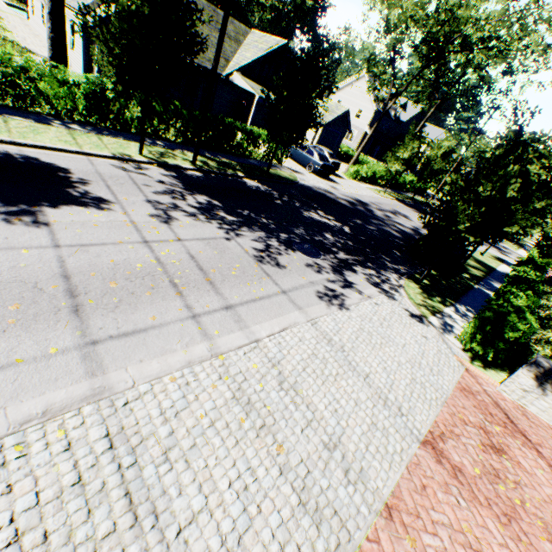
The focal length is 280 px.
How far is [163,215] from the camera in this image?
834 centimetres

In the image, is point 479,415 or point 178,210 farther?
point 178,210

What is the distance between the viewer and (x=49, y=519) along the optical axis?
2.75 m

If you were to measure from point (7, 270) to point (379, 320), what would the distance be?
860 centimetres

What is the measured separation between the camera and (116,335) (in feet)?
15.1

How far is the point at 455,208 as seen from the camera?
9867 millimetres

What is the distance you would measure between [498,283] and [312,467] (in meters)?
18.5

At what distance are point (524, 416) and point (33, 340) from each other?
10.5m

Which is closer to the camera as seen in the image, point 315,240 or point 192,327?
point 192,327

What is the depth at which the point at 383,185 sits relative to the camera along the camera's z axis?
107 feet

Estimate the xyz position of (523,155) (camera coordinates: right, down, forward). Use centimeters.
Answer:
(778, -377, 866)

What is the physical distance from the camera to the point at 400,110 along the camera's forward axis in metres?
51.3

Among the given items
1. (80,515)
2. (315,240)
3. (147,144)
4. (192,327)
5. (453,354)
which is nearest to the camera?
(80,515)

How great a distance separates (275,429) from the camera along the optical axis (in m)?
4.33

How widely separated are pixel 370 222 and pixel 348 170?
14496 mm

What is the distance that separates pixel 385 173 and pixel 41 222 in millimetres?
28694

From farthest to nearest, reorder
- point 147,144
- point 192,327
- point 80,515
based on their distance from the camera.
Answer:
point 147,144, point 192,327, point 80,515

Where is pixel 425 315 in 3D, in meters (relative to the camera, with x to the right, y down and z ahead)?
(5.17, 1.36, 9.54)

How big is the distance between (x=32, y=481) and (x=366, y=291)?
28.8ft

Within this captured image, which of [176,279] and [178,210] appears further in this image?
[178,210]

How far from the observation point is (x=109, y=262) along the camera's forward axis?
19.4ft

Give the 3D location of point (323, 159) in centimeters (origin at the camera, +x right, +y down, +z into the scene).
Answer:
(379, -926, 2188)

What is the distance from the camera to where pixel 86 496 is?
2975 millimetres
